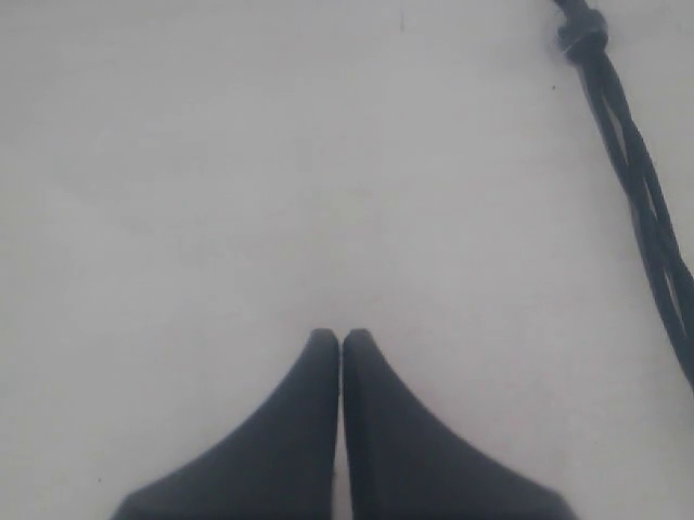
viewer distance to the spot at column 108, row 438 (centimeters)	26.4
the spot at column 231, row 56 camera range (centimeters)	38.9
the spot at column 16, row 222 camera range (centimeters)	32.4
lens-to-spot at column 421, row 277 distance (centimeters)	30.3
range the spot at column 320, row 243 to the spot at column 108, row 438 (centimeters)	14.7
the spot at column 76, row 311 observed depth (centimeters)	29.6
